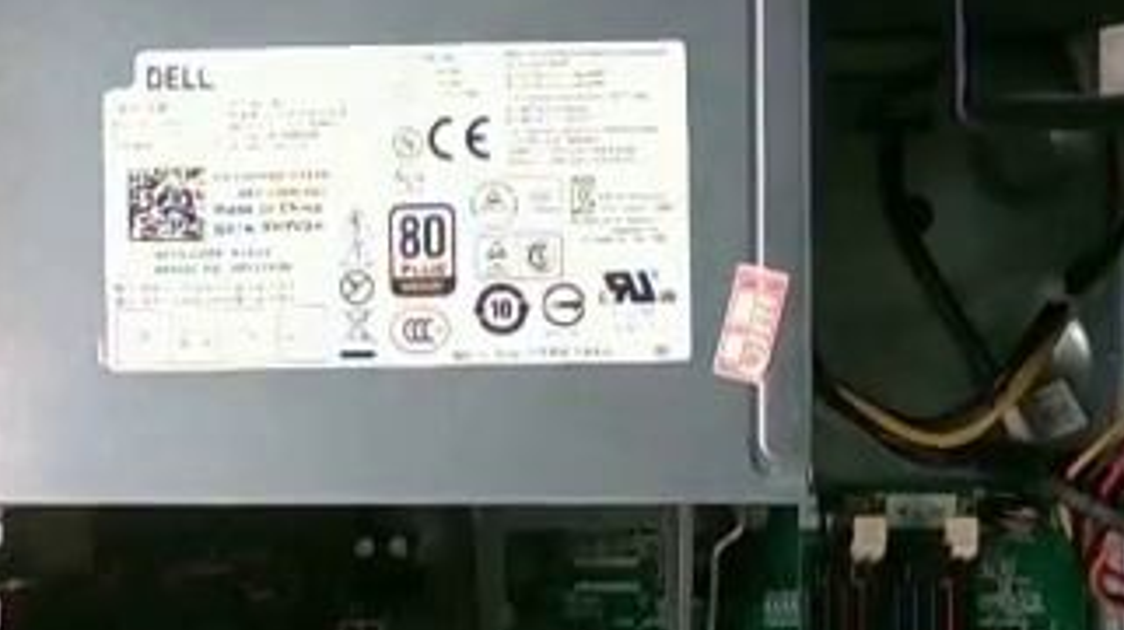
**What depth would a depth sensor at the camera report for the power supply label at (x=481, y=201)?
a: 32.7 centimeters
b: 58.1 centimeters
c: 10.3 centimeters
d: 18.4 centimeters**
d: 18.4 centimeters

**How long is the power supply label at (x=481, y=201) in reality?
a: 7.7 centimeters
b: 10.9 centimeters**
a: 7.7 centimeters

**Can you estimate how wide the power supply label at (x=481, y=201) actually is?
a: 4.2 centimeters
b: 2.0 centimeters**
a: 4.2 centimeters

